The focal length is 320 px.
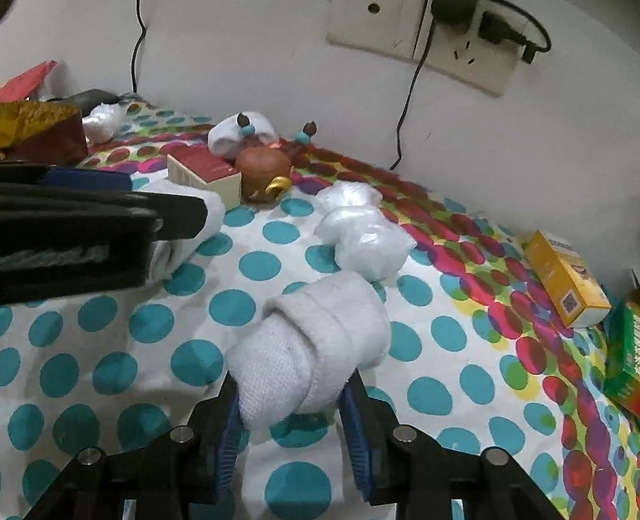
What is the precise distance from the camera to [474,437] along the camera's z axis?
0.395 ft

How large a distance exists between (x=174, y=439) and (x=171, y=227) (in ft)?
0.26

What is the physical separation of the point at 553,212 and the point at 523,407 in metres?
0.21

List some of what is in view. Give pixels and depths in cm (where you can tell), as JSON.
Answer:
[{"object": "yellow box", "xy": [567, 274]}, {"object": "dotted bed cover", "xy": [99, 356], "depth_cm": 12.1}, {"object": "rolled sock", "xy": [320, 340], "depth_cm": 10.2}]

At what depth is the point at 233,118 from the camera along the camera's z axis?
251mm

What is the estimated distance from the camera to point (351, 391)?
3.88 inches

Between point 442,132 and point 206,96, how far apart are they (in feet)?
0.94

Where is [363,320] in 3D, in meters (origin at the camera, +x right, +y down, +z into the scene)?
(0.017, 0.023, 0.118)

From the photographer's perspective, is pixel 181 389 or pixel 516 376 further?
pixel 516 376

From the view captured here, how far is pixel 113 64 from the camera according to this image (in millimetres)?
370

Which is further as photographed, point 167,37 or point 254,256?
point 167,37

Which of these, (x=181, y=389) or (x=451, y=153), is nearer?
(x=181, y=389)

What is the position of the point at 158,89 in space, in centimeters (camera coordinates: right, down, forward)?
(-22.8, -25.8, 37.2)

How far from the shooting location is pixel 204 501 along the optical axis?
0.06 metres

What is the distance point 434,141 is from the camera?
278 millimetres

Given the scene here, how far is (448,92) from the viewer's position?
0.801 feet

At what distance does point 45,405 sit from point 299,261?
16.4 cm

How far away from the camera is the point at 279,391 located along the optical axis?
0.311ft
